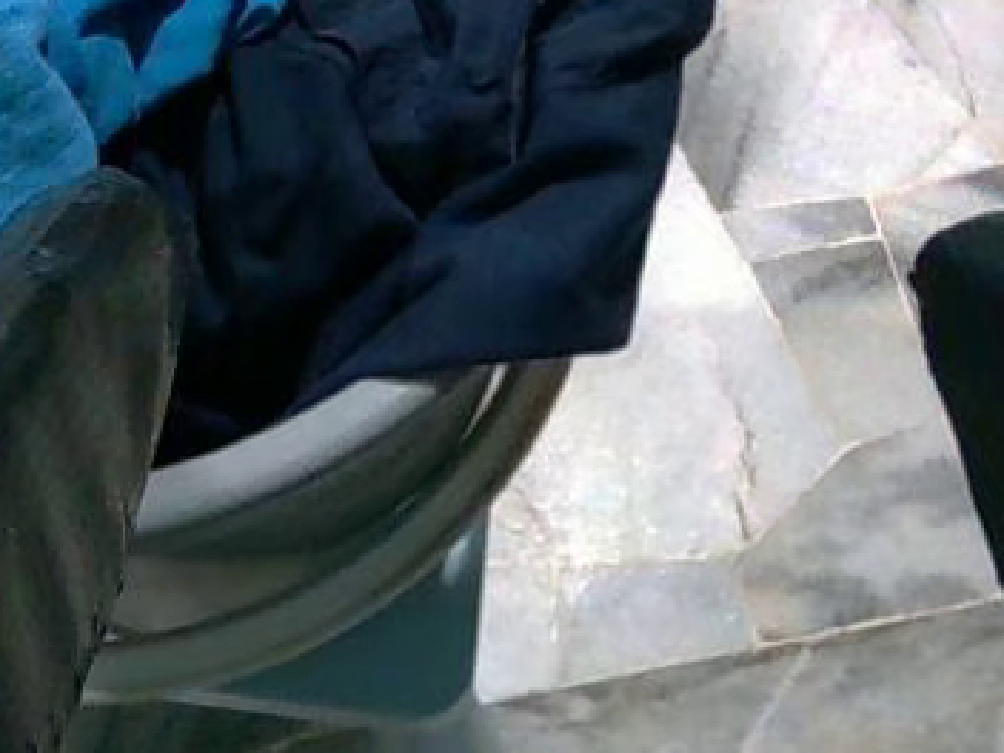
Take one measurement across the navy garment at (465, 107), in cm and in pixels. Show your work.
True size: about 14.8 cm
Endpoints: (169, 182), (692, 50)
Apparent size = sqrt((692 - 169)^2 + (182 - 50)^2) = 539 px
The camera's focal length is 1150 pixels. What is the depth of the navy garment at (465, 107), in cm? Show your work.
Depth = focal length * true size / apparent size = 1150 * 14.8 / 539 = 31.6 cm
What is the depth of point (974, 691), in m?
0.80
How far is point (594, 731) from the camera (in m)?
0.78
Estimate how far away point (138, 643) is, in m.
0.34
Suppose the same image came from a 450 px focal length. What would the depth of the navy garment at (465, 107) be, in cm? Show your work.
Depth = focal length * true size / apparent size = 450 * 14.8 / 539 = 12.4 cm
